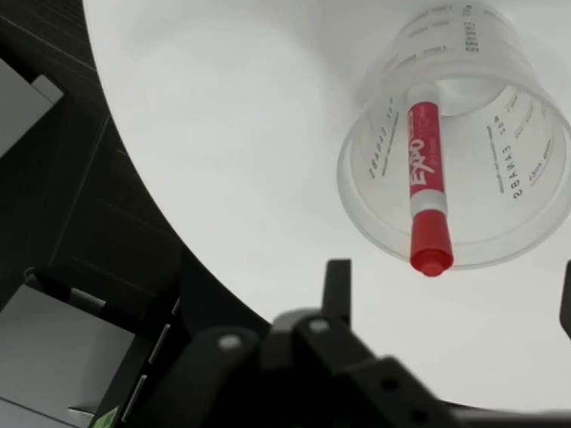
Question: Is the red Expo marker @ (427,163) less than 10 cm out from the lens? True or false?
Answer: false

Question: Is the spot at (427,130) out past 10 cm from the camera? True or false?
Answer: true

Question: Looking at this photo, what's the depth of the spot at (568,47)? No need to be exact. Answer in a sentence.
Answer: That's 27 cm.

Question: Distance of the spot at (280,311) from the lens? No need to be exact. Answer in a sentence.
Answer: It's 46 cm away.

Question: Give the depth of the spot at (16,116) relative to the camera. No need to be exact. Answer in a sentence.
Answer: The spot at (16,116) sits about 105 cm away.

